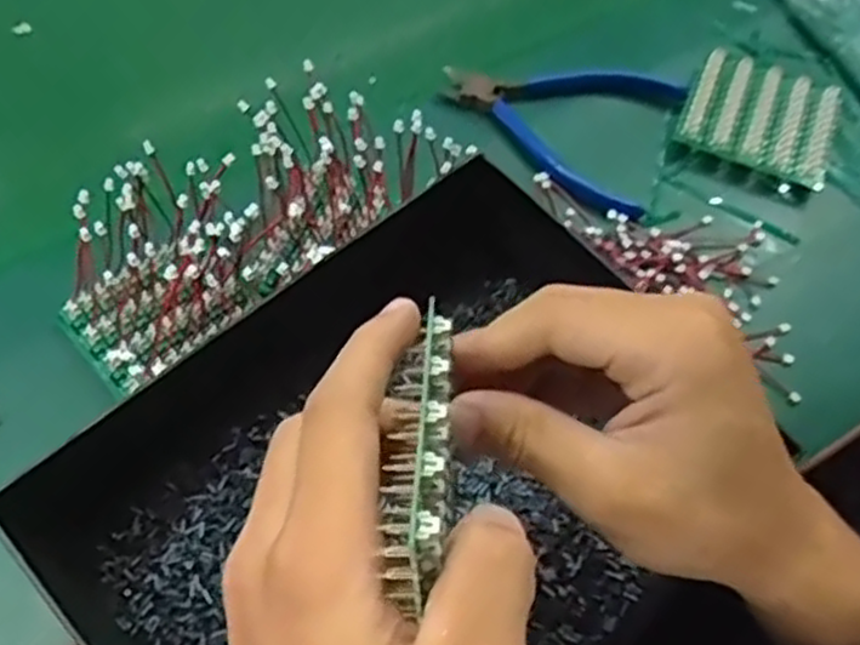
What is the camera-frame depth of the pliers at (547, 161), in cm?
50.1
